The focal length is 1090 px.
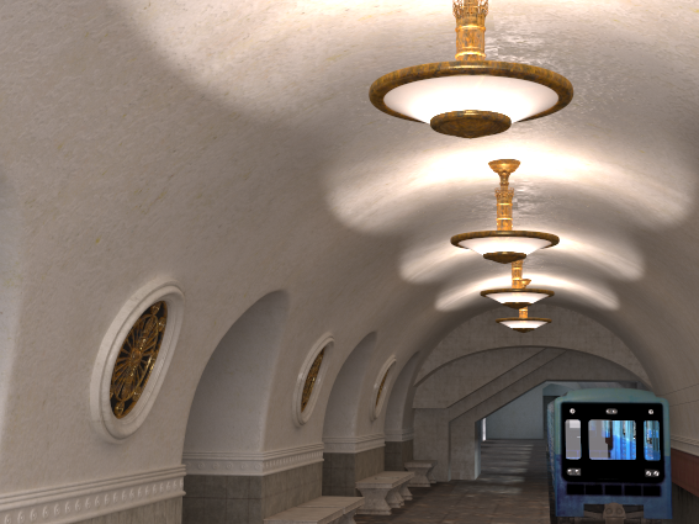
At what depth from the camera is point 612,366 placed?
1028 inches

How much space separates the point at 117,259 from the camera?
22.9 feet

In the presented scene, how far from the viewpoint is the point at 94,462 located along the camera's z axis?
760cm

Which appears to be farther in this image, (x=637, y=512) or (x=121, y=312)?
(x=637, y=512)

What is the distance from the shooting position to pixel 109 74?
5.38m

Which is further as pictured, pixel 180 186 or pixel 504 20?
pixel 180 186

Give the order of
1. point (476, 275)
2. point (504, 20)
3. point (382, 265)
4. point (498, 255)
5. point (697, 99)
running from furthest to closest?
1. point (476, 275)
2. point (382, 265)
3. point (498, 255)
4. point (697, 99)
5. point (504, 20)

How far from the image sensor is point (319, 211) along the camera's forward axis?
31.9 feet

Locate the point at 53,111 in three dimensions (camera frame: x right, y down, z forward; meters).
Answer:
(-1.41, -0.72, 5.28)

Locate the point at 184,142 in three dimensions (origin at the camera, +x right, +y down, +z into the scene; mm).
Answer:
(-992, -721, 6610)

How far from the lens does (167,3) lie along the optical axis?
513 cm

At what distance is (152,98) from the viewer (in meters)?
5.88

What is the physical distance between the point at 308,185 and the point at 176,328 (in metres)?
1.58

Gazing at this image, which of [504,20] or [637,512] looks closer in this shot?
[504,20]

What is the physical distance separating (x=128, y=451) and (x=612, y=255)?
8.19 metres

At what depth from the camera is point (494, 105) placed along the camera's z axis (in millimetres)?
5135

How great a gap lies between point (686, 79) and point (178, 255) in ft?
12.1

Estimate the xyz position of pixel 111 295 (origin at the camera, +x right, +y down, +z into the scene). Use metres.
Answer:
(-1.54, 0.21, 7.19)

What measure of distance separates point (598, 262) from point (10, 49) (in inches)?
470

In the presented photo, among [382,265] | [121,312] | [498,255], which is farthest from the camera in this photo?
[382,265]

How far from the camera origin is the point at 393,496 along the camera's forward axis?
19027 millimetres

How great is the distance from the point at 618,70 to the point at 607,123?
135 centimetres

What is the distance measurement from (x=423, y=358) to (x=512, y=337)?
81.6 inches
